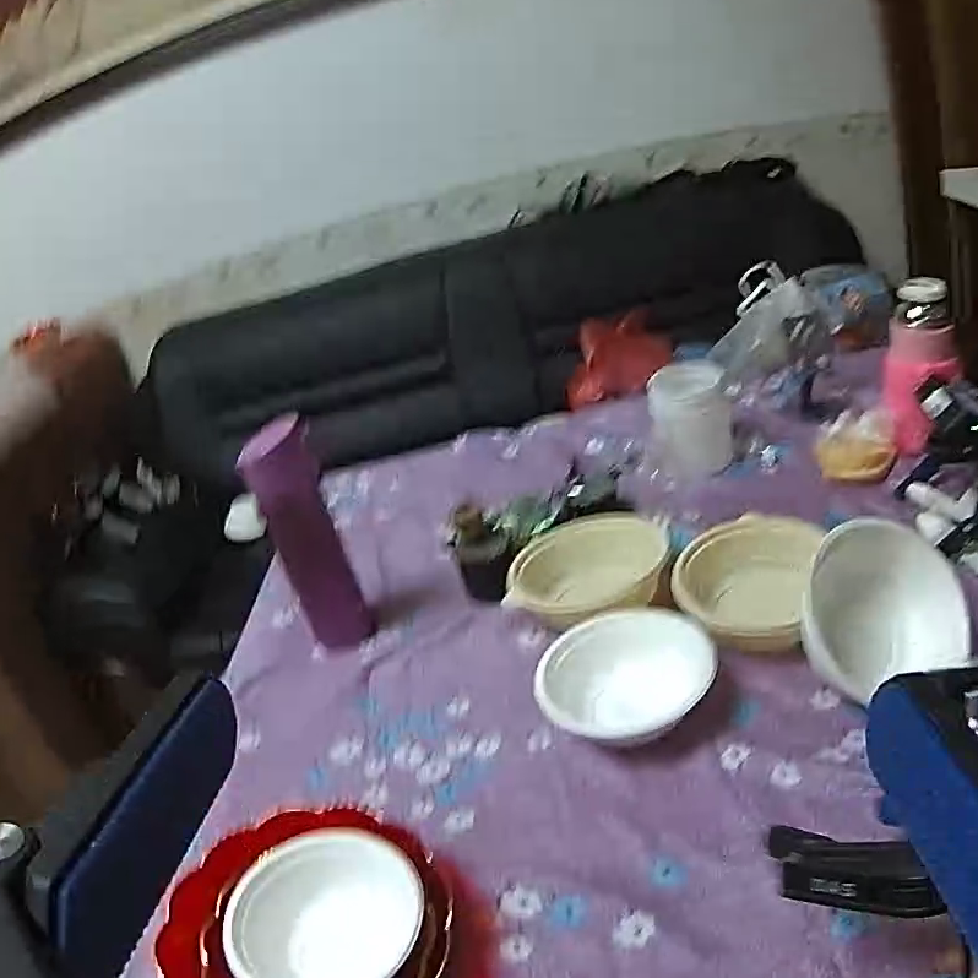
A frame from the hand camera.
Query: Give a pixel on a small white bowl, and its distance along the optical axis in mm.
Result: [325, 918], 396 mm
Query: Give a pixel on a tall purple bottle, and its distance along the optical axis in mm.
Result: [304, 532], 636 mm
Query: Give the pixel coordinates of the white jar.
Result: [690, 417]
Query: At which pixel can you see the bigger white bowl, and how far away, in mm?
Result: [886, 624], 537 mm
